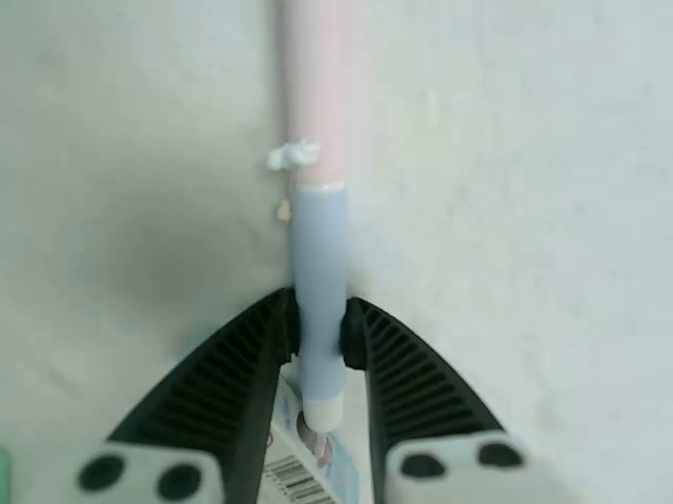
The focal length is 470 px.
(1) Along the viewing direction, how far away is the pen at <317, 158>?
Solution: 118 millimeters
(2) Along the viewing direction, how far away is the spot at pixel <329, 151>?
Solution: 118 millimeters
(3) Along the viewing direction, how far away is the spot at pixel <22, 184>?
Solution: 119 millimeters
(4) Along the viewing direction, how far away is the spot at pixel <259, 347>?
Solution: 110 millimeters
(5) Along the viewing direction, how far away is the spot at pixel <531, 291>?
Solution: 152 millimeters
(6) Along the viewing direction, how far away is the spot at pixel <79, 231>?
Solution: 126 millimeters
